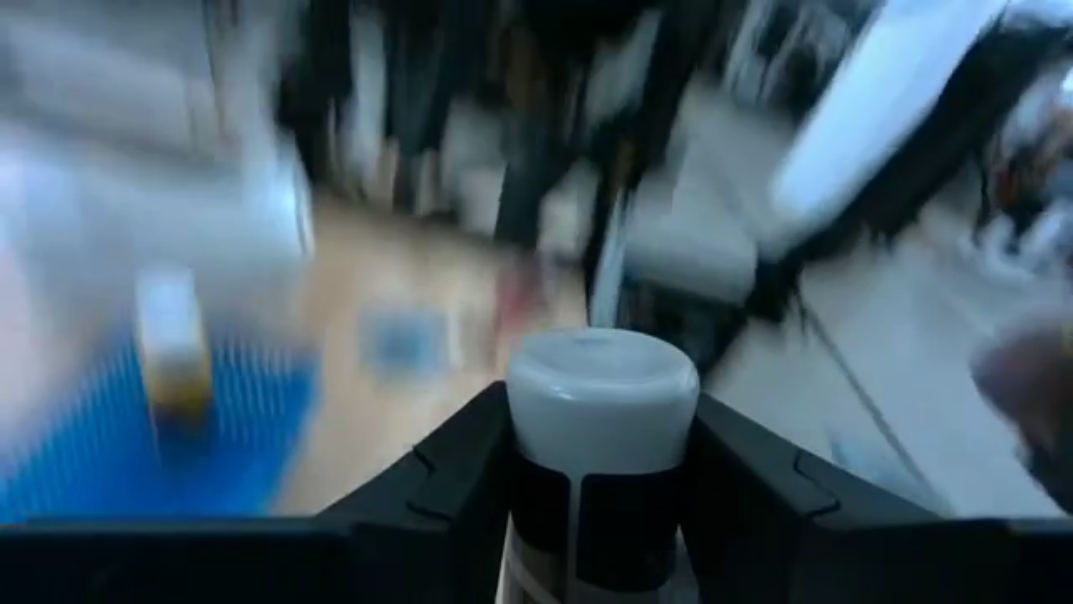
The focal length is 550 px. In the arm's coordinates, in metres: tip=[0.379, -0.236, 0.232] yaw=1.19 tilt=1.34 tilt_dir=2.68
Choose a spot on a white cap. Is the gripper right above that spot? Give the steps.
White cap: pixel (602, 440)
Where the gripper would land: (591, 402)
Offset right in the image ≈ -0.005 m (as if seen from straight overhead; perspective puts the point's pixel right of the landing spot)
Offset up in the image ≈ -0.025 m
Image right, in the arm's axes = (cos(yaw), sin(yaw)) = (cos(1.19), sin(1.19)) = (0.372, 0.928)
Image up, in the arm's axes = (-sin(yaw), cos(yaw)) = (-0.928, 0.372)
Move = offset right × image right + offset up × image up = -0.005 × (0.372, 0.928) + (-0.025) × (-0.928, 0.372) = (0.021, -0.014) m
Target = tip + move = (0.379, -0.236) + (0.021, -0.014) = (0.400, -0.250) m
Length of the move = √(0.021² + (-0.014)²) = 0.025 m
Lined up (within 0.02 m)? 0.025 ≥ 0.02, so no
